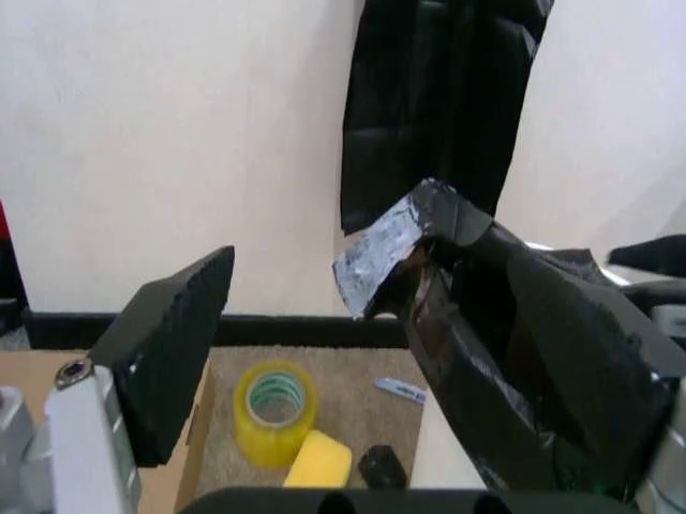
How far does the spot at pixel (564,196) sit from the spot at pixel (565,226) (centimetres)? about 4.9 cm
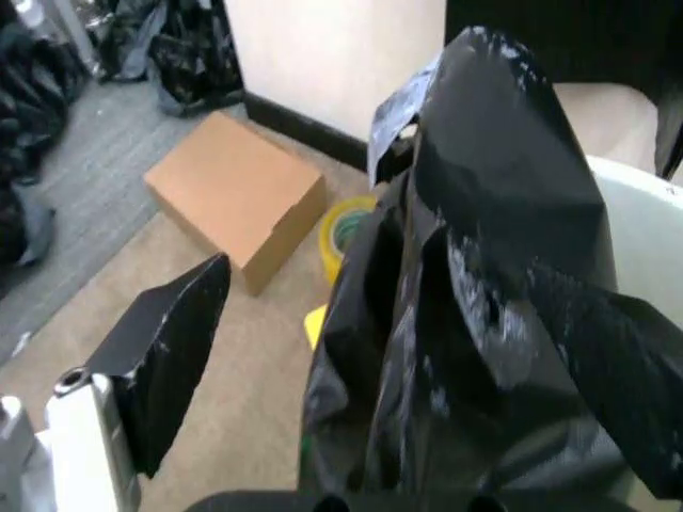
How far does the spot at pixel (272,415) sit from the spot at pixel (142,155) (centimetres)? about 57.2 cm
